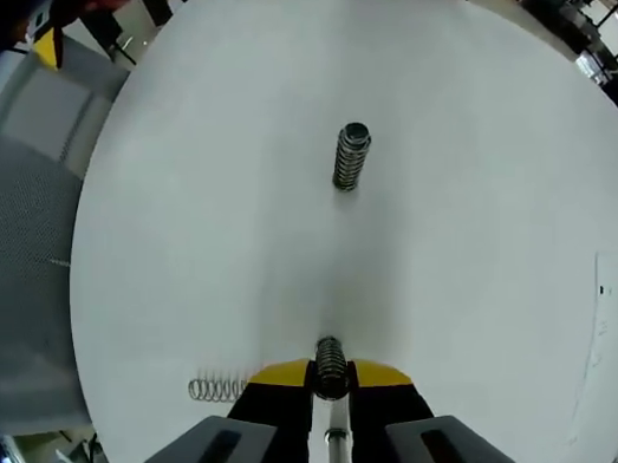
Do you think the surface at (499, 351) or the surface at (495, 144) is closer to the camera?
surface at (499, 351)
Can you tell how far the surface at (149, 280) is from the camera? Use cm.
15.6
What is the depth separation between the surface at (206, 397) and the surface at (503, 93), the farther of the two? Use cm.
4.0
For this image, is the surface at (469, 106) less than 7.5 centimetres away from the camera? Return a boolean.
False
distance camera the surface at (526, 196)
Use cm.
15.3
